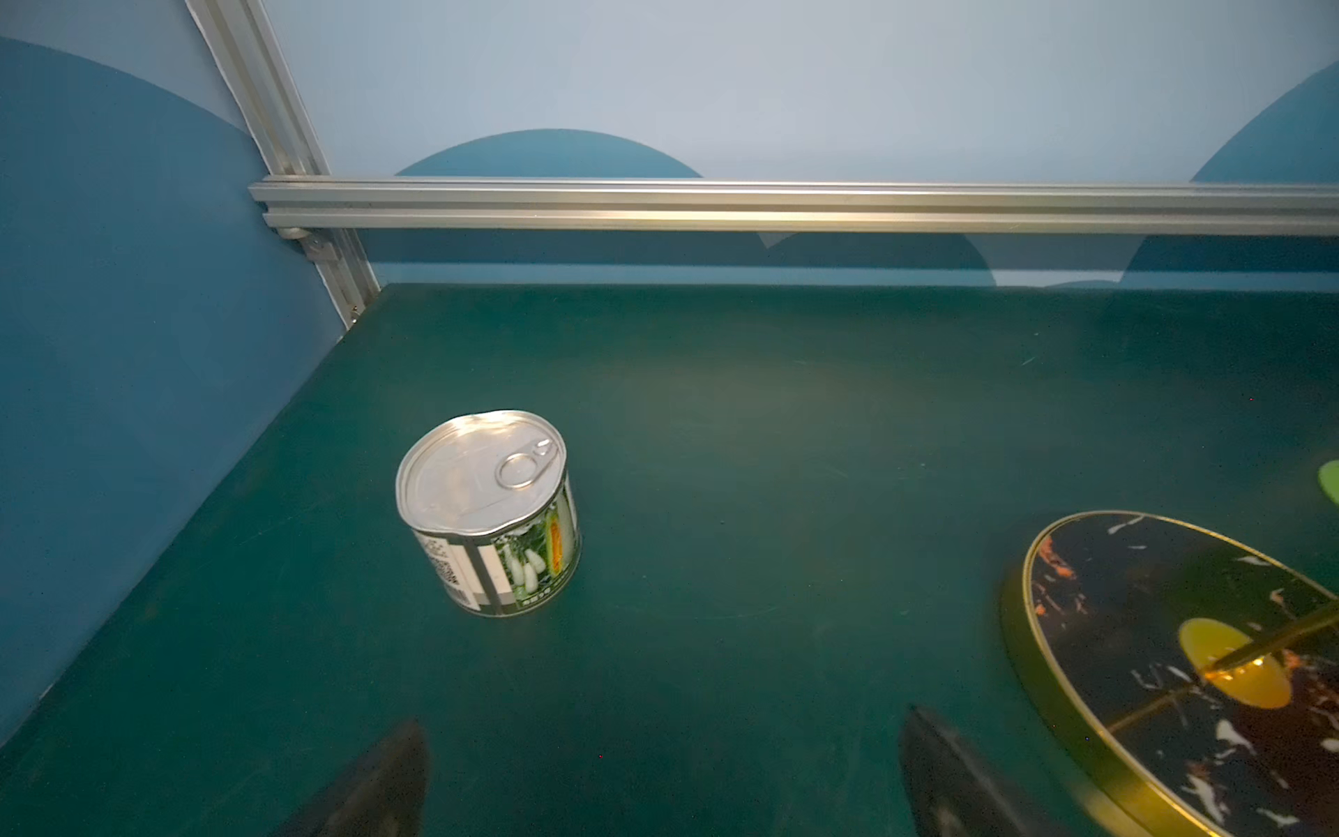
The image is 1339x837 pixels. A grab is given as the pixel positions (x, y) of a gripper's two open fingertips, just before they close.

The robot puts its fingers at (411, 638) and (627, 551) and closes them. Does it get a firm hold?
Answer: No

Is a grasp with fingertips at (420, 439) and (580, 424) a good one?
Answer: No

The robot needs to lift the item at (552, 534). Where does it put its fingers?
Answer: [[398, 555], [591, 480]]

